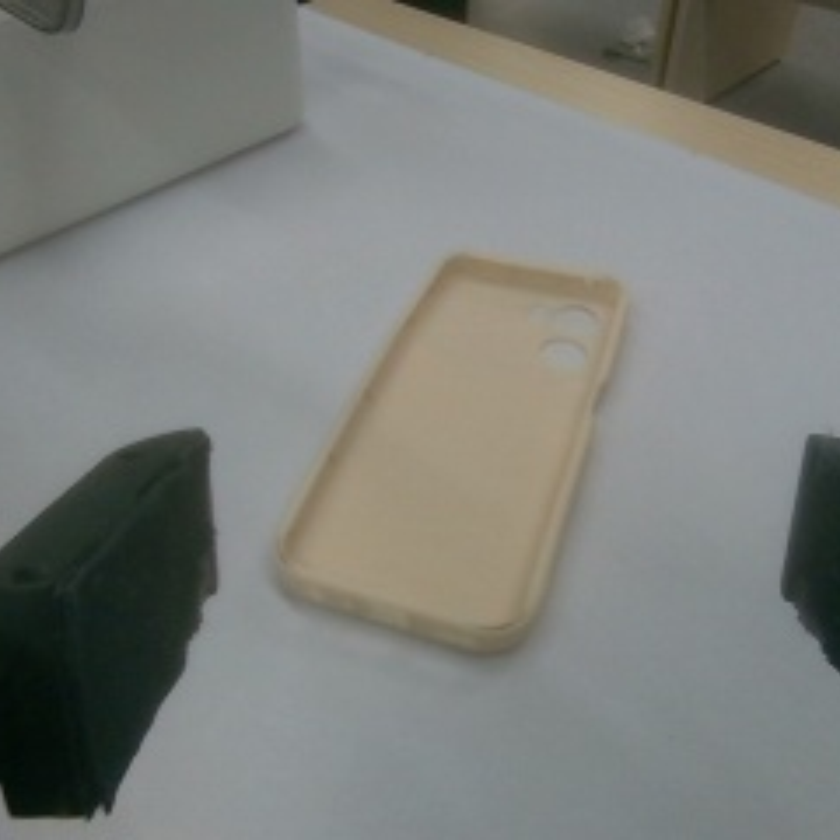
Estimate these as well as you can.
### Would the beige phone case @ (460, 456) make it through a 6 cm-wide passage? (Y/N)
N

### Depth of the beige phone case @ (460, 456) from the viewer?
26.0 cm

